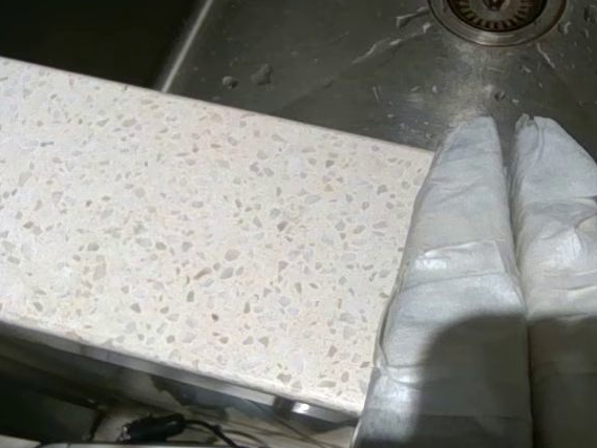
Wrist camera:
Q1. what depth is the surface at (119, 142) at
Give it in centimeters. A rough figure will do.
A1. 27 cm, roughly.

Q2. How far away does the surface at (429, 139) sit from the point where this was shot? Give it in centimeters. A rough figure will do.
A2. It's about 51 cm away.

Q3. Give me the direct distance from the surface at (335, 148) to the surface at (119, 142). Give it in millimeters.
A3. Somewhere around 81 mm.

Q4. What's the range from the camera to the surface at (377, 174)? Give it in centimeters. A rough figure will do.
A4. 24 cm or so.

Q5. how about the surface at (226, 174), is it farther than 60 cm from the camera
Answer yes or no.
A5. no

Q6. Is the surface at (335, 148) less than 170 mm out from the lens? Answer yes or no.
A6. no

